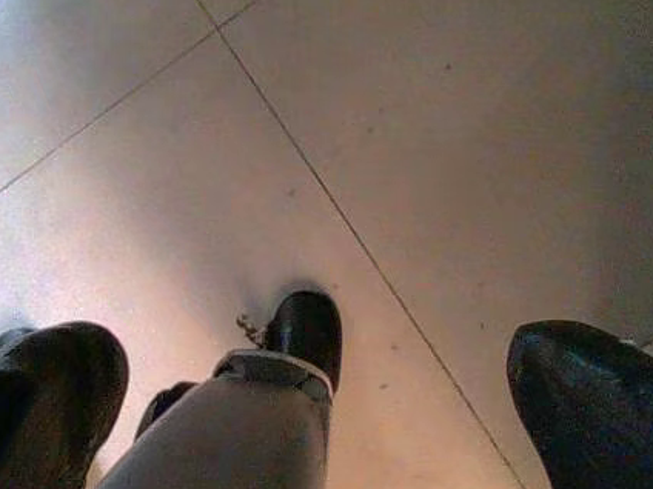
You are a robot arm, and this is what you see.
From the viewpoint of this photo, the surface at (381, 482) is 62 centimeters away.
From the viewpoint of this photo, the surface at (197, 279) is 62 centimeters away.
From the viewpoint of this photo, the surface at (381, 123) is 61 centimeters away.
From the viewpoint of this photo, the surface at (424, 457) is 61 centimeters away.
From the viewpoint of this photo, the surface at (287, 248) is 62 centimeters away.
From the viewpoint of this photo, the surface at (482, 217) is 60 centimeters away.
